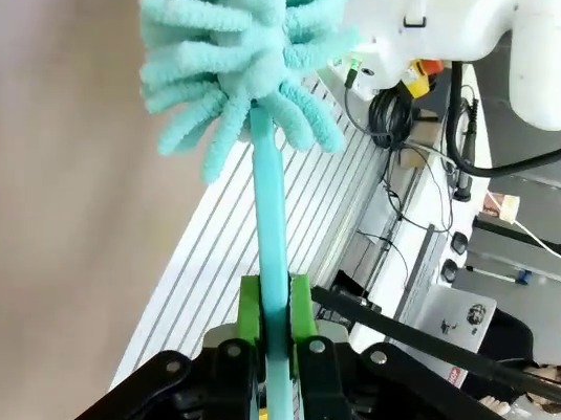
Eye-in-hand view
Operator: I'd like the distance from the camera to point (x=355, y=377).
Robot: 10.3 centimetres
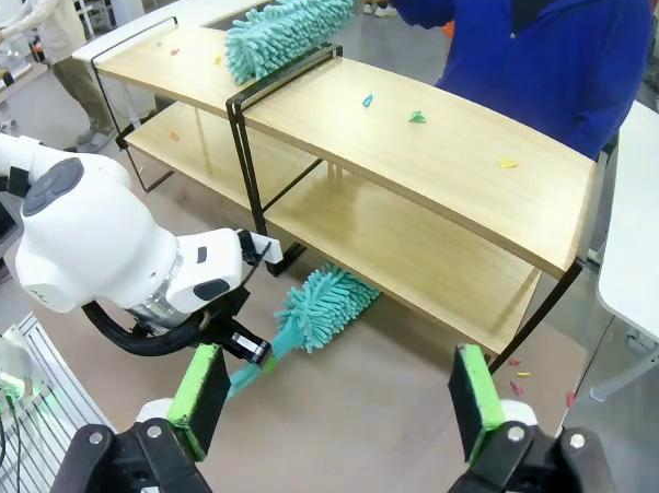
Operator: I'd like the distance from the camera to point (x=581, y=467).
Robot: 6.9 centimetres
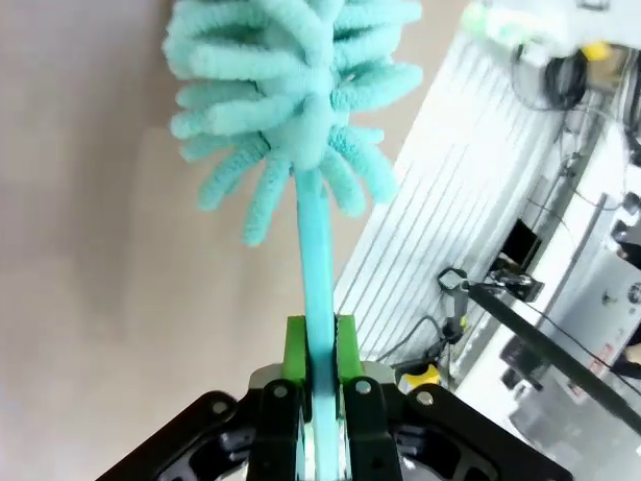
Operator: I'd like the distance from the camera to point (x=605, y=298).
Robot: 72.1 centimetres
